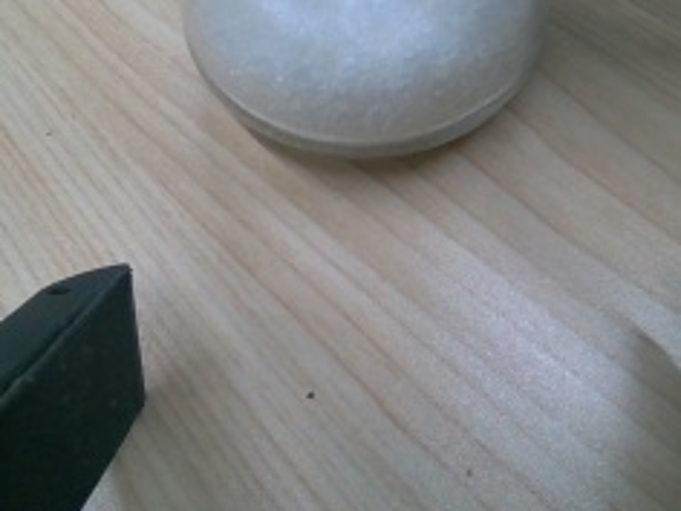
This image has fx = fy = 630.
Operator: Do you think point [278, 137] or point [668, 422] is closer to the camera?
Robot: point [668, 422]
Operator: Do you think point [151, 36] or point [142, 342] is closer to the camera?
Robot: point [142, 342]
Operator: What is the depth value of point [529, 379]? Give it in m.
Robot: 0.119
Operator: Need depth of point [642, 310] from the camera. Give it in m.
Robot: 0.125
